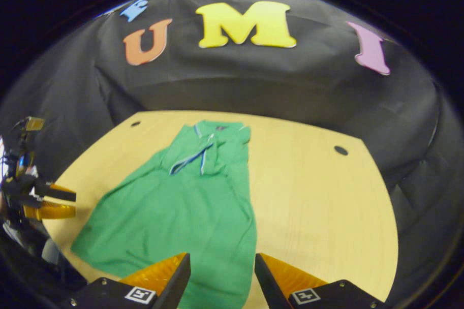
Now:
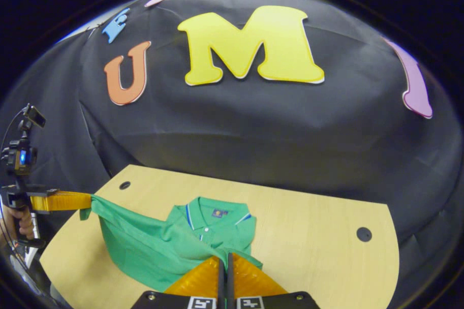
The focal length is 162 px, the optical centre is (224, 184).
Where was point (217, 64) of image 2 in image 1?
[224, 34]
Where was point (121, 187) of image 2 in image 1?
[132, 125]
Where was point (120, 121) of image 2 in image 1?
[134, 76]
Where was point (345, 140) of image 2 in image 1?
[313, 81]
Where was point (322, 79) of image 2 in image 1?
[294, 45]
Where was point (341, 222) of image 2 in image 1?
[320, 141]
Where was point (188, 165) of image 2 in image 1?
[193, 105]
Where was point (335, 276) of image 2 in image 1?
[321, 168]
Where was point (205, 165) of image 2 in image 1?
[207, 104]
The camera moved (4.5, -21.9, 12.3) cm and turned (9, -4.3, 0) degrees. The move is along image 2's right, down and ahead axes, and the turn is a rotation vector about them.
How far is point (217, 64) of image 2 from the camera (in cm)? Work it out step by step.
Match in image 1: (224, 34)
Lens distortion: too large to triangulate
Depth by eye ≈ 30.6 cm
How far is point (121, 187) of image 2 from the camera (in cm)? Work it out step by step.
Match in image 1: (132, 125)
Lens distortion: too large to triangulate
Depth by eye ≈ 60.4 cm
